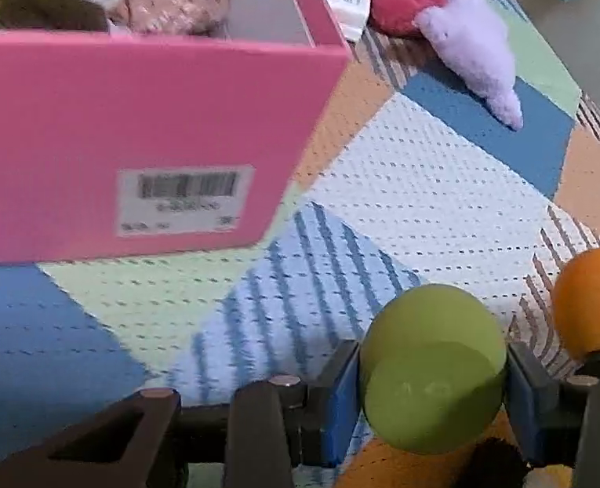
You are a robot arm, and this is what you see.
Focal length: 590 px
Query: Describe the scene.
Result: A gripper holds a round green object between its dark jaws, above a colourful patchwork-patterned surface. An open pink box with a barcode label stands at the upper left, with some items inside. A soft-looking pale purple toy lies near the top, and a round orange object is at the right edge.
Query: Camera-to-purple plush located at (477, 45) range? I need it in centimetres. Tell me briefly.
Result: It's about 35.6 centimeters away.
Query: Is the green soft ball located at (434, 366) or the open pink box located at (30, 143) the nearer one? Tell me briefly.
Result: The green soft ball, by the look of it.
Query: From this vantage point, how far off is point (66, 118)? I need it in centimetres. Tell me briefly.
Result: That's 16.3 centimeters.
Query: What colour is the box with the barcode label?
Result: The box is pink.
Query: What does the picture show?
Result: It shows a gripper holding a round green object over a patterned cloth, with a pink box and a few other items nearby.
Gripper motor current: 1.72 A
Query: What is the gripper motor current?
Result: 1.72 A
Query: From where this photo was taken, how far away is the point located at (402, 5)? I need it in centimetres. Tell me briefly.
Result: Approximately 38.5 centimeters.
